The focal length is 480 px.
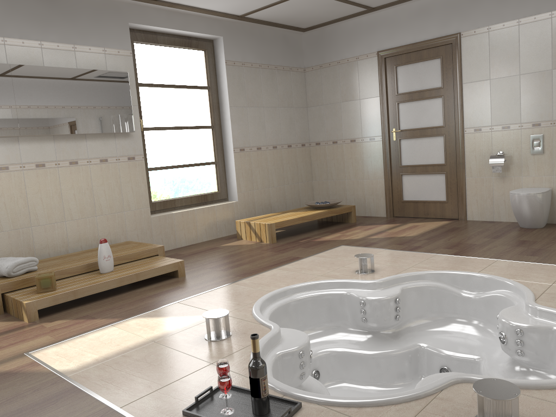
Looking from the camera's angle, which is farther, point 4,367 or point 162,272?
point 162,272

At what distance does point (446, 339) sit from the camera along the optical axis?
11.0 ft

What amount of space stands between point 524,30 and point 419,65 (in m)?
1.19

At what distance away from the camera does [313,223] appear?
6.32 meters

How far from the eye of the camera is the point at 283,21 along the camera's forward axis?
20.1ft

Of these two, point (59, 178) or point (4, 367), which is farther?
point (59, 178)

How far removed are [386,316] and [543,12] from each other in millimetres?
3652

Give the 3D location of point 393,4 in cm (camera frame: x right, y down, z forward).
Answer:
(136, -240, 568)

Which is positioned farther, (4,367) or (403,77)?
(403,77)

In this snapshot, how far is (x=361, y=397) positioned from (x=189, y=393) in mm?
733

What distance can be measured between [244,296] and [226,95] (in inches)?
129

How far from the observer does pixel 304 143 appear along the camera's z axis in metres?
6.99

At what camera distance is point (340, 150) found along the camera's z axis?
6736 millimetres

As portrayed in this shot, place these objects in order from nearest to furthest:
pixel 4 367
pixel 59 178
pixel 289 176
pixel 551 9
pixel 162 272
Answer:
pixel 4 367
pixel 162 272
pixel 59 178
pixel 551 9
pixel 289 176

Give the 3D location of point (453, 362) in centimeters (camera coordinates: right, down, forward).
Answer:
(113, 100, 312)

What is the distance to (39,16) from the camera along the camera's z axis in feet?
14.1

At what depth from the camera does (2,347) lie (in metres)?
2.80

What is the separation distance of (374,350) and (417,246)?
1.54m

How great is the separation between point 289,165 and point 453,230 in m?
2.51

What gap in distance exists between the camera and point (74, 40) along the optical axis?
14.8 feet

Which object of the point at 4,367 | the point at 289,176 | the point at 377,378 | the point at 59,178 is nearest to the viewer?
the point at 4,367

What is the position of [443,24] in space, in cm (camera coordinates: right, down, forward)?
(190, -211, 551)

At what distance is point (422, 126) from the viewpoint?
589 centimetres
